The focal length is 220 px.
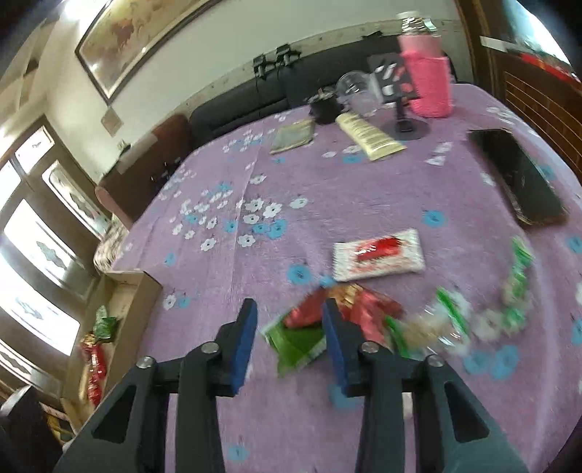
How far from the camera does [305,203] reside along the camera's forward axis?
0.848 feet

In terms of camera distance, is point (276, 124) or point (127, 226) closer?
point (276, 124)

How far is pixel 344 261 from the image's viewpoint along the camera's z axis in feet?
0.604

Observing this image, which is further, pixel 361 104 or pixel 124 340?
pixel 361 104

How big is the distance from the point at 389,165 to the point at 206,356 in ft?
0.867

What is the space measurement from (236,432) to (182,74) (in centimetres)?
206.0

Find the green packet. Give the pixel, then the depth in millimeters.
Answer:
(297,342), 132 millimeters

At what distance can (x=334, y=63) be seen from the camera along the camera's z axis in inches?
37.47

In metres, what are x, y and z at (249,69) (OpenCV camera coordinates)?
(-0.292, -1.261, 1.207)

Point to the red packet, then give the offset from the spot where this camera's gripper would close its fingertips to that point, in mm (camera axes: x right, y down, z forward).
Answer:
(349, 302), offset (37, 0, 8)

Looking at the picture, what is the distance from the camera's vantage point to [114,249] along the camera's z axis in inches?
64.11

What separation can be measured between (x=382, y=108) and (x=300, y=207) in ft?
0.917

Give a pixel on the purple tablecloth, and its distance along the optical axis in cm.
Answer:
[364,189], 23.3 cm

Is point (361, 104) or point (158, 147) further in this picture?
point (158, 147)

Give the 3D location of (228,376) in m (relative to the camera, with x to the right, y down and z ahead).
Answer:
(-0.021, 0.044, 0.065)

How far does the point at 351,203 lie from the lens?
0.227 meters

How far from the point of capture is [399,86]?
232 millimetres

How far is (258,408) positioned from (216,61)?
6.169 ft

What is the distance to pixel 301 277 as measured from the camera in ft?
0.653

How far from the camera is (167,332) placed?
225 mm
